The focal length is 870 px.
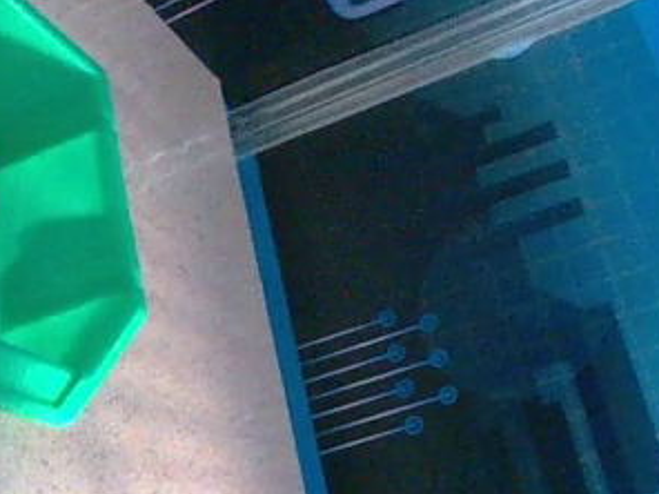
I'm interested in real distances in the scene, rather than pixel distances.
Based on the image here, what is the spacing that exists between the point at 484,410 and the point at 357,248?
0.22 metres

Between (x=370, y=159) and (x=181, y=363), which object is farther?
(x=370, y=159)

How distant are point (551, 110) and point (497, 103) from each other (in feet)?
0.18

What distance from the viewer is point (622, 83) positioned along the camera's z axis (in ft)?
2.80

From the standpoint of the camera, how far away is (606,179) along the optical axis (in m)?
0.82

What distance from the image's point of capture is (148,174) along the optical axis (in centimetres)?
67.3

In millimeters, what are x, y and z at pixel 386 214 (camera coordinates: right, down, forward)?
(59, -31, 895)

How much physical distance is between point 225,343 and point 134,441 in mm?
189

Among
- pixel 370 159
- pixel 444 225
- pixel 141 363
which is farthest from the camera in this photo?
pixel 370 159

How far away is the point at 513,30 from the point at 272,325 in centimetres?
38.6

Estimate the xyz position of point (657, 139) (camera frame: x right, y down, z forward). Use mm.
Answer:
(310, -101, 819)

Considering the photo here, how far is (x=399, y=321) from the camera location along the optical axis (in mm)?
846

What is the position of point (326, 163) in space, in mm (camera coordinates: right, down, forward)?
(-3, -87, 943)

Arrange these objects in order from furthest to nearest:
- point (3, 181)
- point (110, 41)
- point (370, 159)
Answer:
point (370, 159), point (110, 41), point (3, 181)

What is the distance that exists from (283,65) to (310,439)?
388 millimetres

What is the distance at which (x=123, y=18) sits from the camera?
2.440ft

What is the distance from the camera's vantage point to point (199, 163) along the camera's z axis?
0.78 meters

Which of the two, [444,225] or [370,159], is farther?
[370,159]

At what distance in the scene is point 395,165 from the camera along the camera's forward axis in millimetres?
912

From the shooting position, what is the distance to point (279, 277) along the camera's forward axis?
0.91 meters

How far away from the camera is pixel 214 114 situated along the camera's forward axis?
0.87 metres

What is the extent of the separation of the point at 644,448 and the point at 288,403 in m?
0.32
